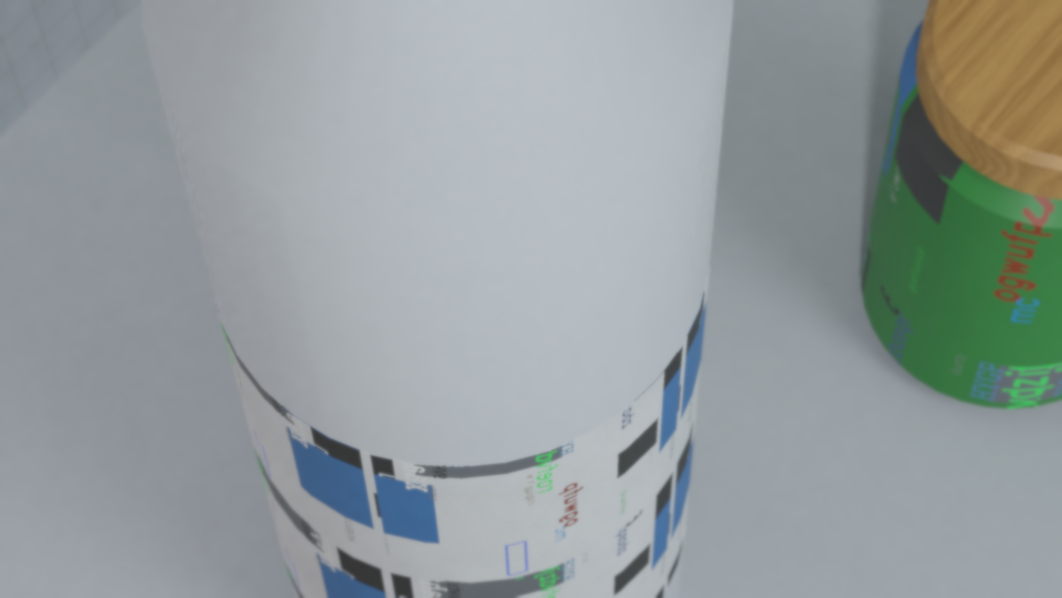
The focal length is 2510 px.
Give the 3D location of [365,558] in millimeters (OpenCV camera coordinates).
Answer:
(-31, 48, 466)

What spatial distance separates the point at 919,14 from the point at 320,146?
0.333m

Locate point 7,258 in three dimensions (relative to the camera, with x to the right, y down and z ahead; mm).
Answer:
(-129, -10, 619)

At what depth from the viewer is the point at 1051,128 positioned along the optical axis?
50.3 centimetres

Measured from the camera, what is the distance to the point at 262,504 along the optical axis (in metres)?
0.586

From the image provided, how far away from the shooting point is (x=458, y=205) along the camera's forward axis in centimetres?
34.9

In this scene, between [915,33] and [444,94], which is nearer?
[444,94]

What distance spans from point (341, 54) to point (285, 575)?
0.260 metres

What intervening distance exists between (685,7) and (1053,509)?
10.33 inches

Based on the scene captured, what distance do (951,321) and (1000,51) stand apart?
0.074m

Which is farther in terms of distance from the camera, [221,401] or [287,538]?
[221,401]

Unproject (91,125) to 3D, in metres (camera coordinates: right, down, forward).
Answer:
(-0.111, -0.044, 0.637)

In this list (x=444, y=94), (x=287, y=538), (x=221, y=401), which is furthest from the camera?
(x=221, y=401)

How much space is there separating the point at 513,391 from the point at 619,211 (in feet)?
0.152

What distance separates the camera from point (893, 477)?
587 millimetres

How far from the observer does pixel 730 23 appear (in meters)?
0.368

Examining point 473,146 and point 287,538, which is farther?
point 287,538

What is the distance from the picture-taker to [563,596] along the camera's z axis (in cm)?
48.1

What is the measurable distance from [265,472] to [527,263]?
13.2cm

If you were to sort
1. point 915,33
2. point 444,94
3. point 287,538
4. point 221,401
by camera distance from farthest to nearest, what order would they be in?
point 221,401 → point 915,33 → point 287,538 → point 444,94

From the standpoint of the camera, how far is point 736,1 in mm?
652

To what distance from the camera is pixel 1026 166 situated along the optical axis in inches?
19.78

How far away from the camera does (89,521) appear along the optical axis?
1.920 feet
